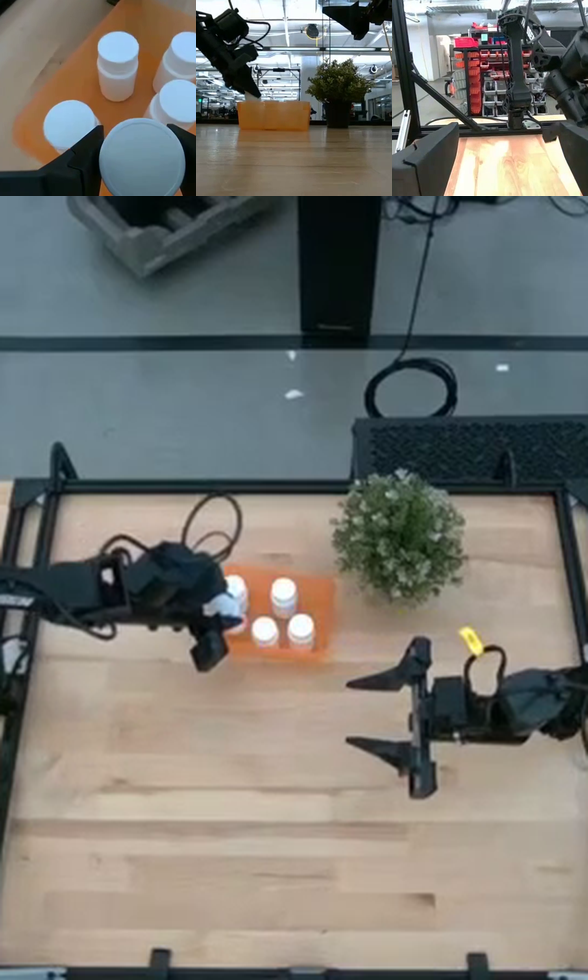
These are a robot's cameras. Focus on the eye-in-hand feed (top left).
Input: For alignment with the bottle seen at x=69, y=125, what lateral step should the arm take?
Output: Left by 1.7in
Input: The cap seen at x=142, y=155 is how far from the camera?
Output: 2.9in
